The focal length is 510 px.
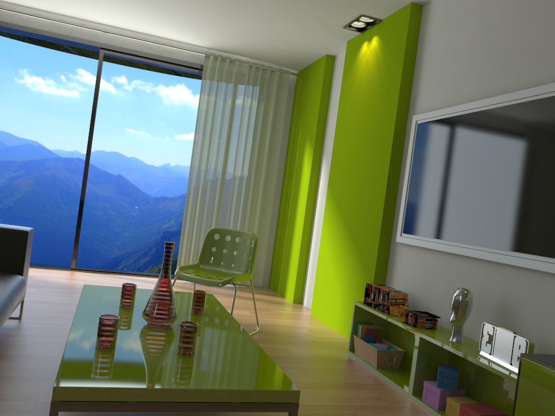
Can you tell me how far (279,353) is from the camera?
3.43 metres

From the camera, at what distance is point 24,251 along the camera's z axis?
3.23 metres

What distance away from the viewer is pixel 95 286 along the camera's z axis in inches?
123

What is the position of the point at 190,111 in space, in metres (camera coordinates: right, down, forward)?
(-2.02, -2.24, 11.82)

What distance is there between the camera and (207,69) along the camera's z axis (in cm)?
574

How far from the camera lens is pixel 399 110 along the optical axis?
3.82m

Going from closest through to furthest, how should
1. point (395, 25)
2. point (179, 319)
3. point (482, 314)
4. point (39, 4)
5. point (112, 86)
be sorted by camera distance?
point (179, 319) < point (482, 314) < point (395, 25) < point (39, 4) < point (112, 86)

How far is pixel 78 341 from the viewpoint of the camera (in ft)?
6.57

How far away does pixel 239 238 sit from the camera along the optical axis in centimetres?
591

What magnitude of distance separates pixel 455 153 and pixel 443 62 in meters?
0.73

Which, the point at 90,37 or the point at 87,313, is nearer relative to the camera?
the point at 87,313

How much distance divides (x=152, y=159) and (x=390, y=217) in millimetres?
8785

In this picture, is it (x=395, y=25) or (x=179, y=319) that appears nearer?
(x=179, y=319)

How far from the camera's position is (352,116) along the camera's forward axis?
453 cm

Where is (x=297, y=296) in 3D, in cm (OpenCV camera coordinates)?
(21, 94, 535)

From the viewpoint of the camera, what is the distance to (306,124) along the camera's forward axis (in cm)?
565

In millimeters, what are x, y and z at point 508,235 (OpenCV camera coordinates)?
(1220, 146, 2690)

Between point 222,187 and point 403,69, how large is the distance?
267 cm

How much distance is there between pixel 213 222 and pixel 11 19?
116 inches

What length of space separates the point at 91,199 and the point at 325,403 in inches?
387

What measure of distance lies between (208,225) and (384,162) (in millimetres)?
2565

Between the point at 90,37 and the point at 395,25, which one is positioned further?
the point at 90,37

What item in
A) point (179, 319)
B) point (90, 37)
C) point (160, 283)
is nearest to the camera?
point (160, 283)
